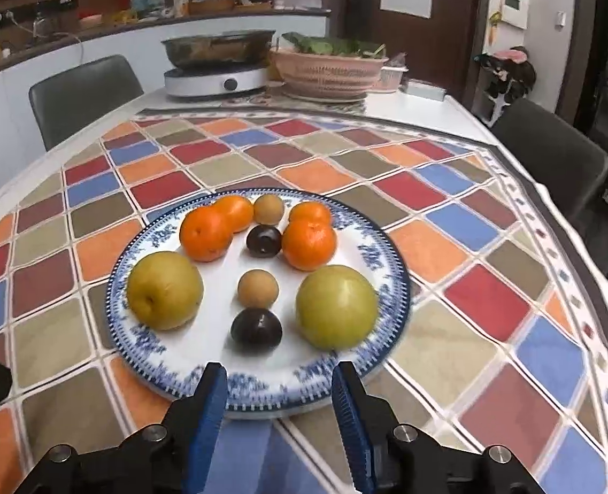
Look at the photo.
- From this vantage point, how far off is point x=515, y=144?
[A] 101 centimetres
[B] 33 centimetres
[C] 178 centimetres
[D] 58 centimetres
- D
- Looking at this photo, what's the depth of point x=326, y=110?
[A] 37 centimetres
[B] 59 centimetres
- B
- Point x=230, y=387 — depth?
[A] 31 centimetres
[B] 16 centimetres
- B
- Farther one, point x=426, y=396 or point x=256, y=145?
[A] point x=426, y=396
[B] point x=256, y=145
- B
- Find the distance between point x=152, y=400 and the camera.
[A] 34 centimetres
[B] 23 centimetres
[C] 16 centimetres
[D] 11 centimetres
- C
